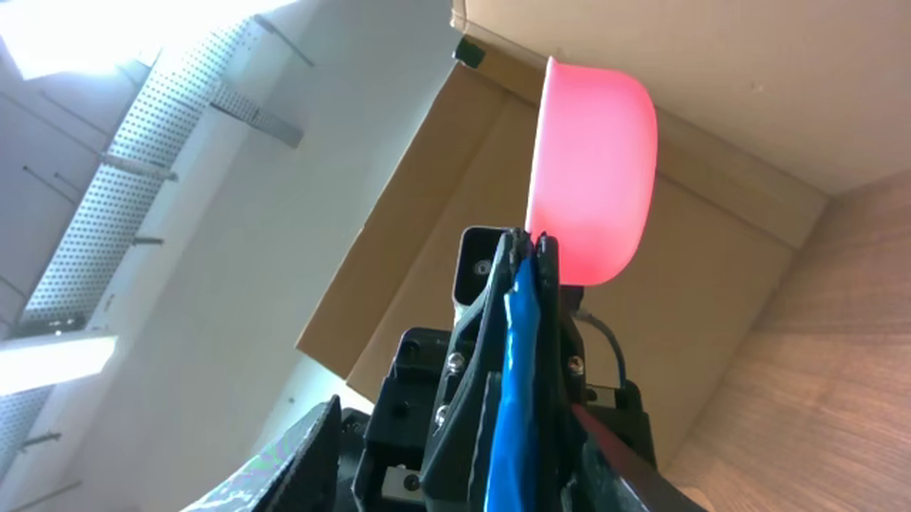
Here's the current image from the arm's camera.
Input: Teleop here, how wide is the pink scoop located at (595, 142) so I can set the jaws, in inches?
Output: 1.3 in
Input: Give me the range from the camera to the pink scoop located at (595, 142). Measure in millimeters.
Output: 128 mm
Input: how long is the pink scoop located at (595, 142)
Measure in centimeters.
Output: 6.4 cm
